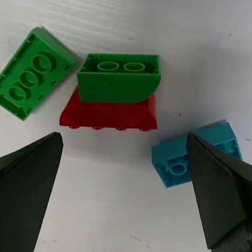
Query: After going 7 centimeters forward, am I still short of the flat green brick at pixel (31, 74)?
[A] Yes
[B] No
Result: [B] No
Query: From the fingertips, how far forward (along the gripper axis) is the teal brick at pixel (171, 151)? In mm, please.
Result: 9 millimeters.
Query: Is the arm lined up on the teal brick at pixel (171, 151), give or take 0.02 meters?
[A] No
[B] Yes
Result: [A] No
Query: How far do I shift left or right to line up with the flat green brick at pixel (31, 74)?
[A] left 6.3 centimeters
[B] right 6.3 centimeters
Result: [A] left 6.3 centimeters
